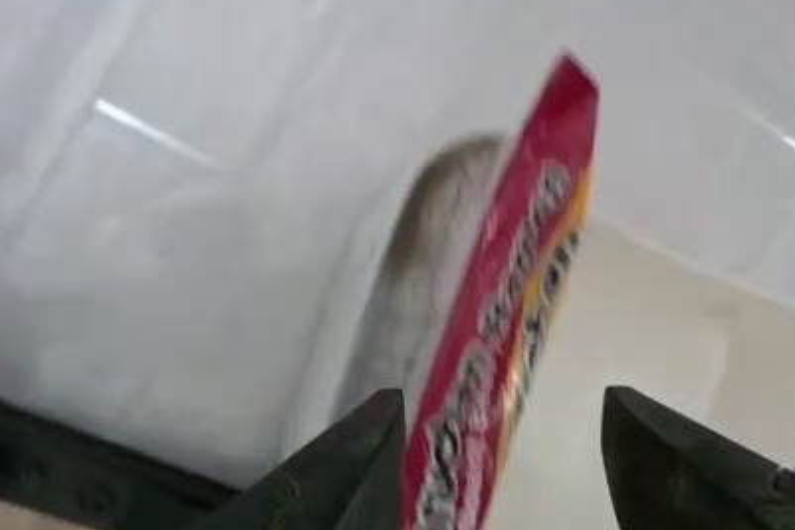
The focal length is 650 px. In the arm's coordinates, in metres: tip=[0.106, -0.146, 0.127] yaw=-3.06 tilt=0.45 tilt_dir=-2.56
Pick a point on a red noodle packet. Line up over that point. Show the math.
Red noodle packet: pixel (492, 360)
Going straight down, the gripper lands at: (445, 381)
Gap right in the image ≈ 0.010 m
Gap up in the image ≈ 0.003 m
Image right, in the arm's axes = (cos(yaw), sin(yaw)) = (cos(-3.06), sin(-3.06)) = (-0.997, -0.082)
Image up, in the arm's axes = (-sin(yaw), cos(yaw)) = (0.082, -0.997)
Move = gap right × image right + gap up × image up = 0.010 × (-0.997, -0.082) + 0.003 × (0.082, -0.997) = (-0.010, -0.004) m
New position = tip + move = (0.106, -0.146) + (-0.010, -0.004) = (0.096, -0.150) m
Distance to move = √((-0.010)² + (-0.004)²) = 0.011 m
Already lined up (within 0.02 m)? 0.011 < 0.02, so yes
